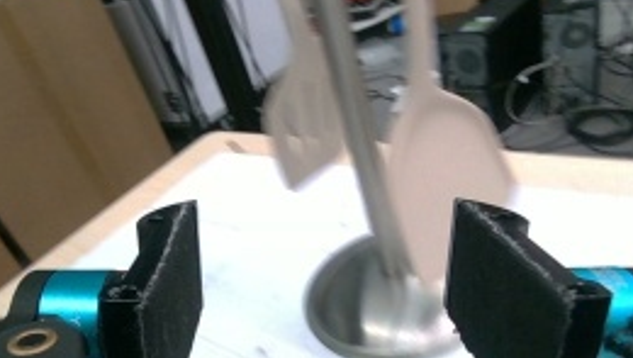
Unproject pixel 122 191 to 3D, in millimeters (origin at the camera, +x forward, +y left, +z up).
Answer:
(2164, 814, -50)

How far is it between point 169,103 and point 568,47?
1.568m

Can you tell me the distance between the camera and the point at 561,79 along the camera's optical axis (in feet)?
5.833

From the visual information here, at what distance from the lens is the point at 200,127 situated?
78.72 inches

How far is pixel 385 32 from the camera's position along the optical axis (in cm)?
312.8

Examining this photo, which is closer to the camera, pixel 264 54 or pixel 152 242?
pixel 152 242

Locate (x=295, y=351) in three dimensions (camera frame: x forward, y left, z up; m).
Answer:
(0.379, 0.015, -0.127)

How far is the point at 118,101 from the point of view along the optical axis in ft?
6.940

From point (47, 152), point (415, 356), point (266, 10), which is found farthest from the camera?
point (266, 10)

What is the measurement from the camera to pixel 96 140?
6.736 feet

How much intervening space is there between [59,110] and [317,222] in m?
1.749

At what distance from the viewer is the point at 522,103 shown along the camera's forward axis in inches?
72.74

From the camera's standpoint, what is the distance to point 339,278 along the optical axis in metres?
0.424

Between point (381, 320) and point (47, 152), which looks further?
point (47, 152)

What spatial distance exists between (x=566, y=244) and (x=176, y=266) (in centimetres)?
37.7

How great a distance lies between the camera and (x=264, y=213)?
0.557m

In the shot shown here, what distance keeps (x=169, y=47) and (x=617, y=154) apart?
130.7 cm

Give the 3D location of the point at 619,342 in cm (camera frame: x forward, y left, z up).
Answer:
(7.6, -4.2, -2.3)

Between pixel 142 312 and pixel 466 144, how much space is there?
0.267 m

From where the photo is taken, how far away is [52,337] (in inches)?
2.50

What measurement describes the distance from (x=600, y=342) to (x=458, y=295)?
32 mm

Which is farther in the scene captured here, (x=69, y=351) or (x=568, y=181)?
(x=568, y=181)

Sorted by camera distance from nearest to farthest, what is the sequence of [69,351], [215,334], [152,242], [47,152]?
1. [69,351]
2. [152,242]
3. [215,334]
4. [47,152]
